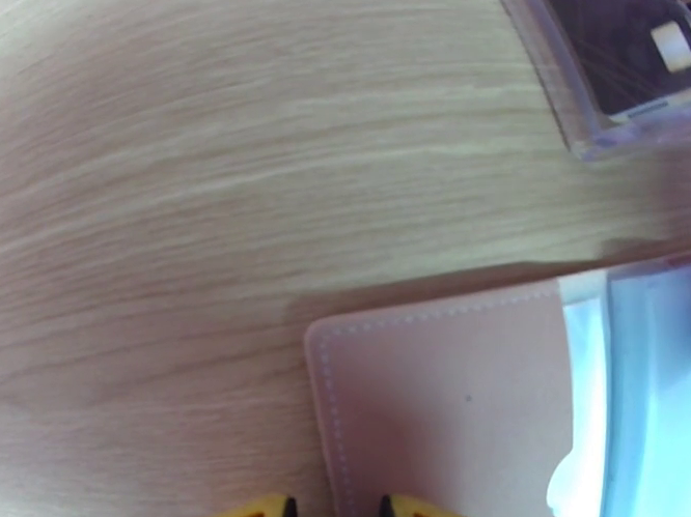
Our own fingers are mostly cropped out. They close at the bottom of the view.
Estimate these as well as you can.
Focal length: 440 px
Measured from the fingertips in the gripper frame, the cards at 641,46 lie 71 millimeters to the right, 106 millimeters up and 29 millimeters forward.
